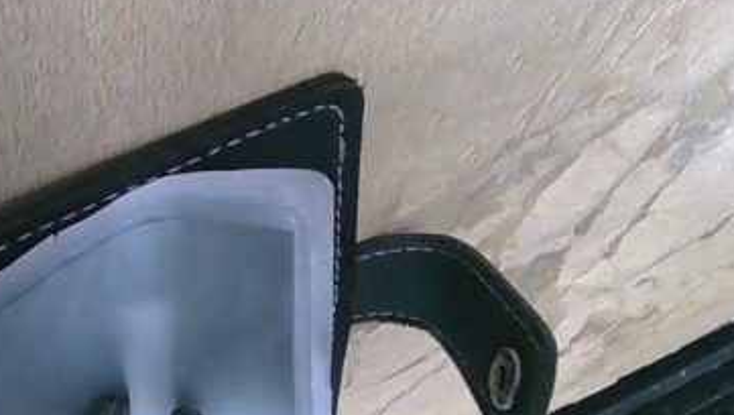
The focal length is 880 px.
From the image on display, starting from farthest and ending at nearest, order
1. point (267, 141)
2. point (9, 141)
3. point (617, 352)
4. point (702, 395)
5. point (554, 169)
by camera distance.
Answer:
1. point (702, 395)
2. point (617, 352)
3. point (554, 169)
4. point (267, 141)
5. point (9, 141)

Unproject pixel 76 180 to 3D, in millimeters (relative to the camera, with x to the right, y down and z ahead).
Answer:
(-37, -4, 108)

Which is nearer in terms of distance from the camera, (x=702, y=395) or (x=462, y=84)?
(x=462, y=84)

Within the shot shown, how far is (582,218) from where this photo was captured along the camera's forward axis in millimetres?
201

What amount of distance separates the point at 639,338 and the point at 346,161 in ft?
0.589

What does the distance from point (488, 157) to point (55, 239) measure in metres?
0.082

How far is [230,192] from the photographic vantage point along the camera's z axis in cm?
11.9

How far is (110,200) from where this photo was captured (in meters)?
0.110

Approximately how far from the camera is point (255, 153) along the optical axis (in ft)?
0.390

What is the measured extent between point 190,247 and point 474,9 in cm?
5.3

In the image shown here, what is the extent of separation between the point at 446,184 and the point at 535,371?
0.035 metres

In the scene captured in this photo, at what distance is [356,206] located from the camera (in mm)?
139

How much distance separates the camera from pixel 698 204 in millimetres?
232

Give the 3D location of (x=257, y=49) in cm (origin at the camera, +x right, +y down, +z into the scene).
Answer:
(-1.4, -2.0, 11.2)

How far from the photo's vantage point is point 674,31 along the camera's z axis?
167 mm

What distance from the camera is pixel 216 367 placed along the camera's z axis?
5.43 inches

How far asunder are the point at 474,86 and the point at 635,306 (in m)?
0.137

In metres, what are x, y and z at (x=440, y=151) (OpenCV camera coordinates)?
(0.011, -0.009, 0.152)

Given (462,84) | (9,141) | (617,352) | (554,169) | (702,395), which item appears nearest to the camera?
(9,141)

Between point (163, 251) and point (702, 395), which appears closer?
point (163, 251)

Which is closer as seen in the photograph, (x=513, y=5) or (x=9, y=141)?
(x=9, y=141)

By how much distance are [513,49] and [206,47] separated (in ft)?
0.184

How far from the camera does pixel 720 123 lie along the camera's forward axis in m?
0.206
